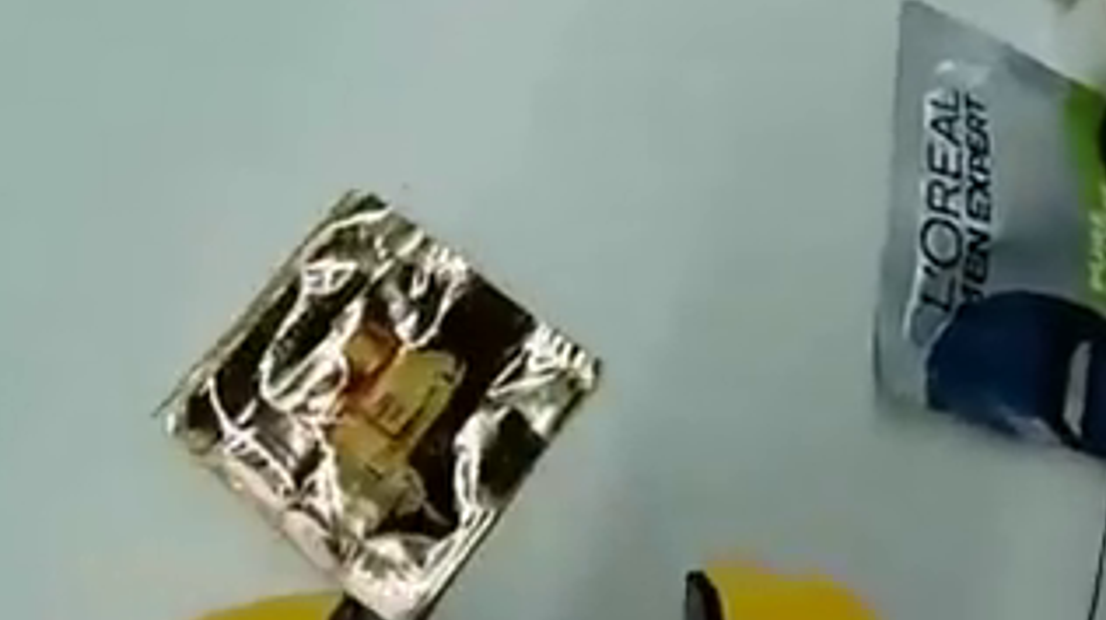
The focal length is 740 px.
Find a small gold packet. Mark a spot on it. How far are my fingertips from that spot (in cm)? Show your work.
Where the fingertips would meet: pixel (472, 528), depth ≈ 12.4 cm
Small gold packet: pixel (386, 394), depth ≈ 13.6 cm
Forward = object depth - fingertip depth = 13.6 - 12.4 = 1.2 cm
Right of the fingertips ≈ -1.6 cm
Down from the fingertips ≈ -2.2 cm
Straight-line distance = √(forward² + right² + down²) = √(1.2² + (-1.6)² + (-2.2)²) = 3.0 cm
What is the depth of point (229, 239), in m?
0.147
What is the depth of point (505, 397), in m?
0.137
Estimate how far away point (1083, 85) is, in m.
0.172
